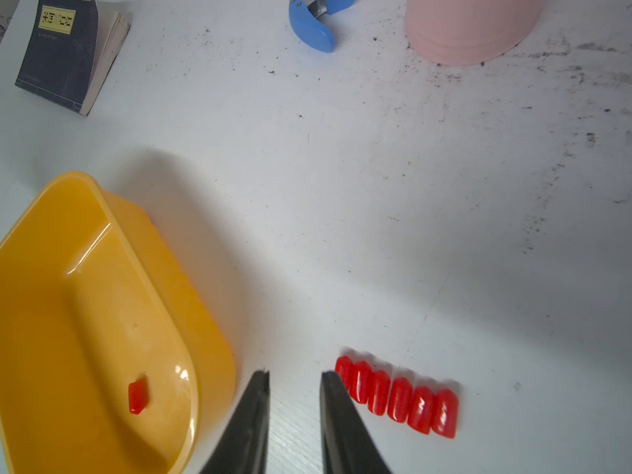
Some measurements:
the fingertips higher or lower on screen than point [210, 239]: Lower.
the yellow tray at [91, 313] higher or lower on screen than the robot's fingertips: Higher.
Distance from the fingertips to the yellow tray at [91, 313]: 27.1cm.
